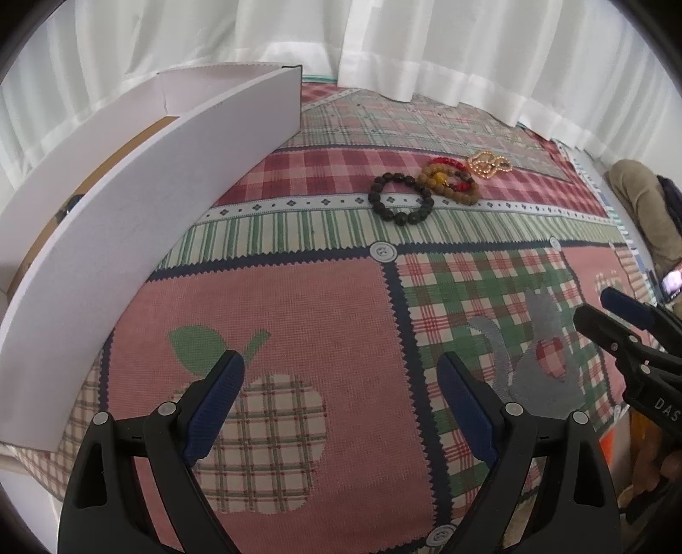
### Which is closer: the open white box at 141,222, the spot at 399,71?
the open white box at 141,222

